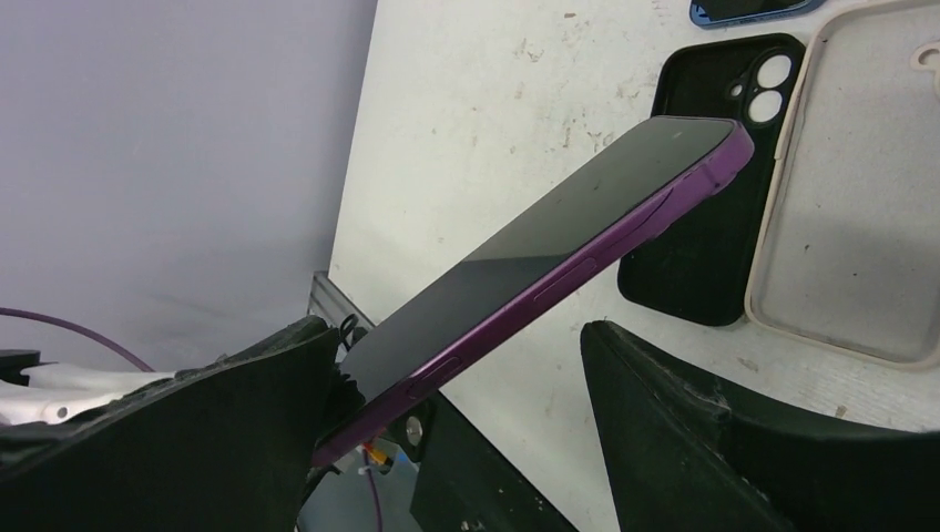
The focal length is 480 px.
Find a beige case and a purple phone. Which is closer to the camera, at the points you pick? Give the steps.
Beige case: pixel (844, 283), depth: about 21.2 cm
Purple phone: pixel (676, 157), depth: about 11.3 cm
Compare the depths: 11.3 < 21.2
Closer to the camera: purple phone
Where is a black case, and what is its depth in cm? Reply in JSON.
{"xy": [683, 272], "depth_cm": 27.2}
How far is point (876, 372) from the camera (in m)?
0.20
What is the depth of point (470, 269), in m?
0.16
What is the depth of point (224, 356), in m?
0.74
